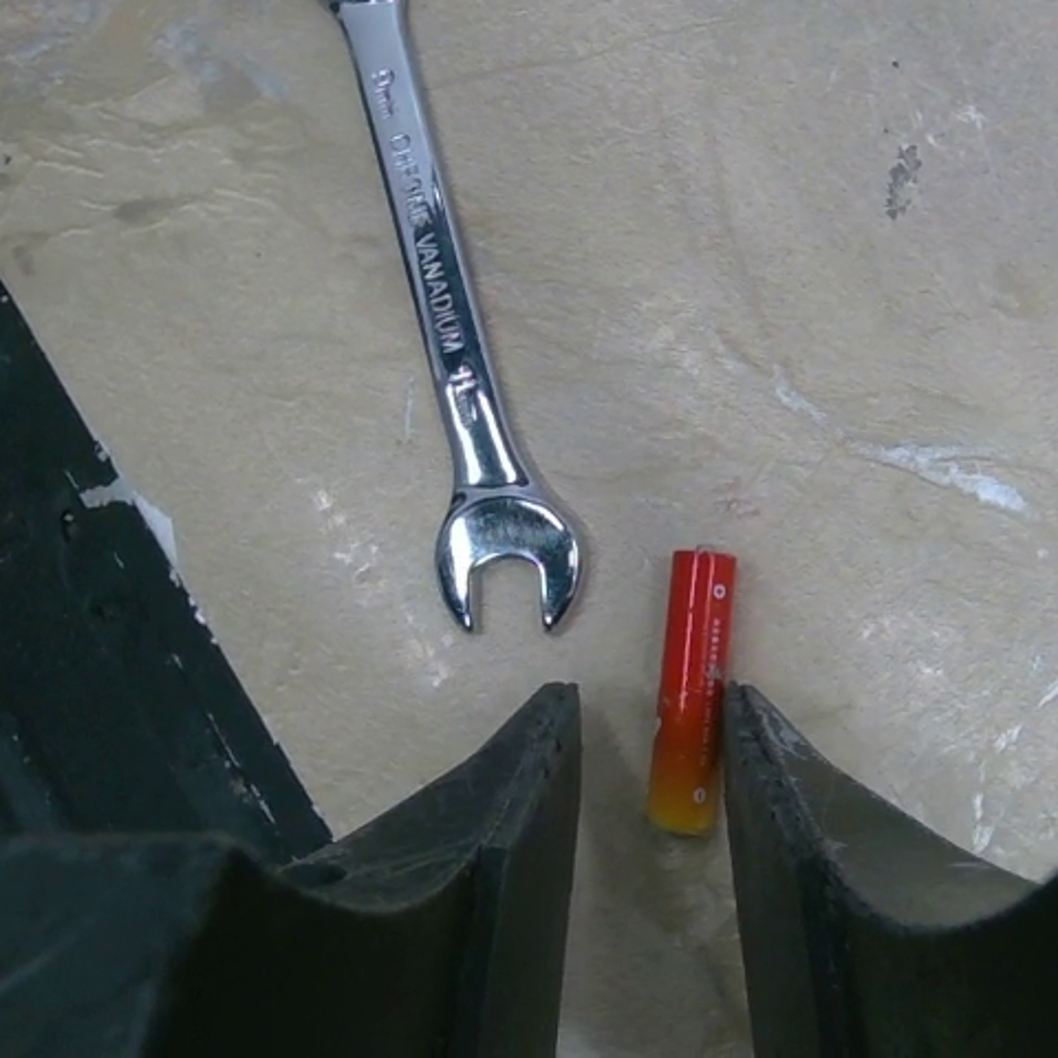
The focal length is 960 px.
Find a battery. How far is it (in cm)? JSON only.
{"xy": [682, 787], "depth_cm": 14.6}
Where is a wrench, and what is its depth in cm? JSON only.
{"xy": [505, 519], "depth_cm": 15.8}
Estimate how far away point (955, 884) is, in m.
0.07
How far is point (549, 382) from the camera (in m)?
0.16
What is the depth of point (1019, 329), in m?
0.15
